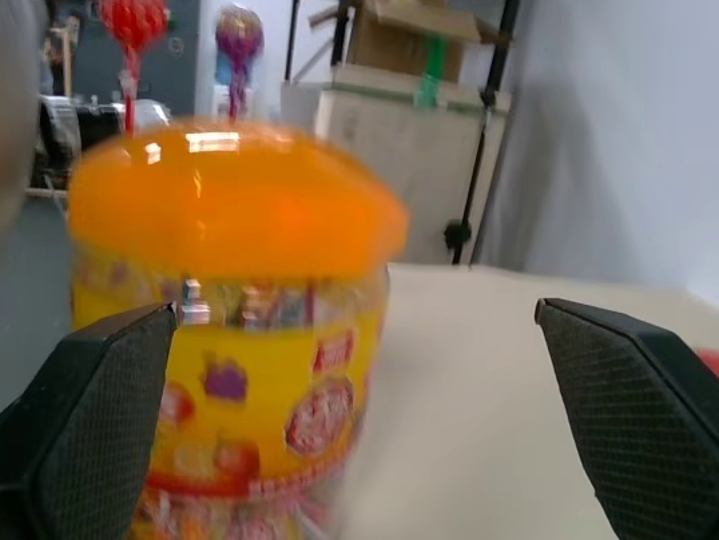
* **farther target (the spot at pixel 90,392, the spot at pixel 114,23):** spot at pixel 114,23
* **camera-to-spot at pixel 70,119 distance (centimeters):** 34.2
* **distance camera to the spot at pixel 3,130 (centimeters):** 22.1
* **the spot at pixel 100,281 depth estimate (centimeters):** 19.0
